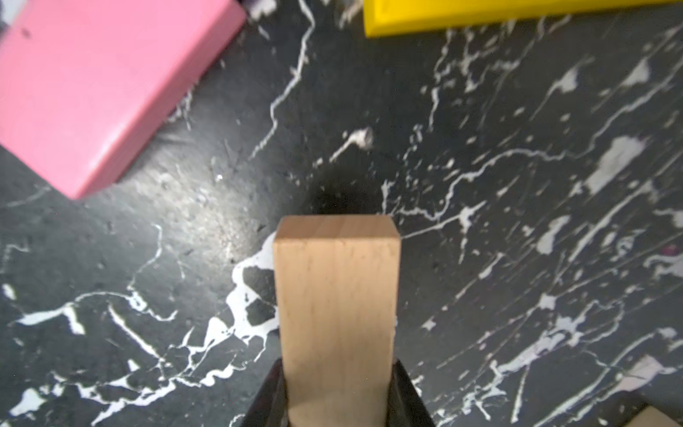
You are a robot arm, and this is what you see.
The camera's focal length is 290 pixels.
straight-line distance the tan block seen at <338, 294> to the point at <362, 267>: 0.9 cm.
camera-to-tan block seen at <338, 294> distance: 6.8 cm.
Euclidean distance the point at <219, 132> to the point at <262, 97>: 1.5 cm.
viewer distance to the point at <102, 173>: 7.2 cm.
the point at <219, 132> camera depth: 8.1 cm.
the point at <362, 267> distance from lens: 6.6 cm.
